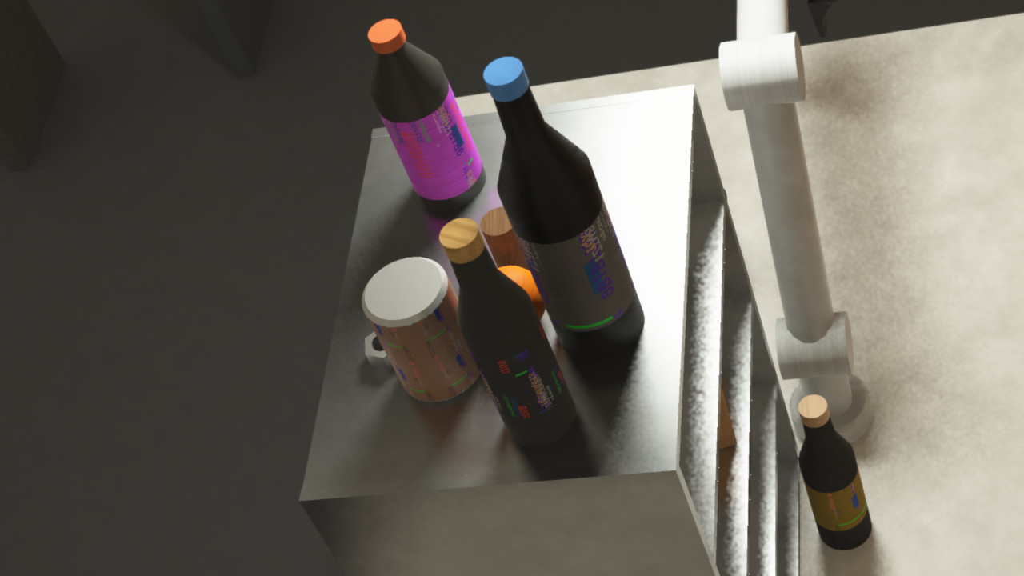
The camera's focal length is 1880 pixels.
The bottle near (507, 342) has a depth from the camera of one hundred forty-four centimetres.
Of the spot at pixel (371, 191) and the can near (420, 328), the one in front from the camera's view is the can near (420, 328).
As far as I can tell, the spot at pixel (1005, 222) is two hundred thirty-four centimetres from the camera.
The distance from the camera to the spot at pixel (786, 552) is two hundred ten centimetres.
